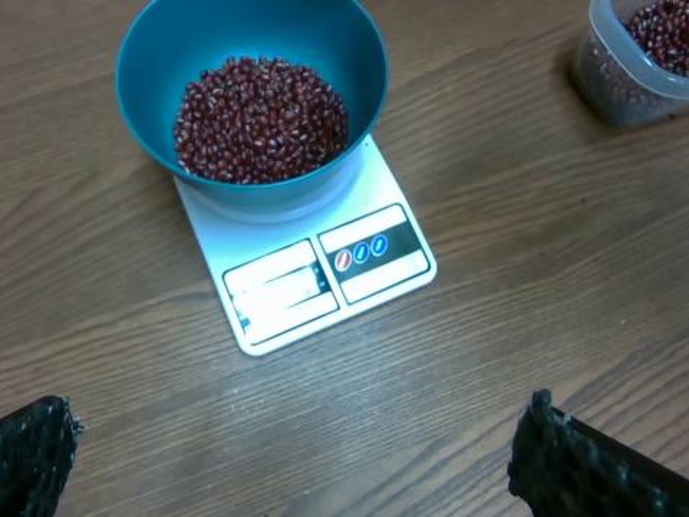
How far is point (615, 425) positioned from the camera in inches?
13.23

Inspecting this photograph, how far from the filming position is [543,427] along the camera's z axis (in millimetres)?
90

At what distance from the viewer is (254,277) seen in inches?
12.65

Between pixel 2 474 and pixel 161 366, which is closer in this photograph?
pixel 2 474

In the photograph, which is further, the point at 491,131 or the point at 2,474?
the point at 491,131

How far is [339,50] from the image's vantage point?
0.33 meters

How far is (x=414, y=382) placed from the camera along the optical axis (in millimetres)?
330

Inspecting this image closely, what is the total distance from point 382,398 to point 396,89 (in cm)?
25.8

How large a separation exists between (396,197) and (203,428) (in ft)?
0.70

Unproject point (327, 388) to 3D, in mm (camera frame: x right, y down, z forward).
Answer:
(-12, 90, 322)

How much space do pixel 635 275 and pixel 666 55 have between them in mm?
193

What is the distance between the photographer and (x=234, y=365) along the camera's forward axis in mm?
320

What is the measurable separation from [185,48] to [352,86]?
0.12 m

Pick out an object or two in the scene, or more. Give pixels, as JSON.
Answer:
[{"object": "clear rounded-rectangular plastic tub", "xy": [617, 94]}]

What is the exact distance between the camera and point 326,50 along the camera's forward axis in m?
0.34

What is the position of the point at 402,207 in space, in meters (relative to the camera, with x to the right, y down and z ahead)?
(0.042, -0.037, 0.350)

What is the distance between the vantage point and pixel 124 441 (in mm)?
296

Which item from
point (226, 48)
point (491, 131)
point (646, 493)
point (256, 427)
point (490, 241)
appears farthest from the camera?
point (491, 131)
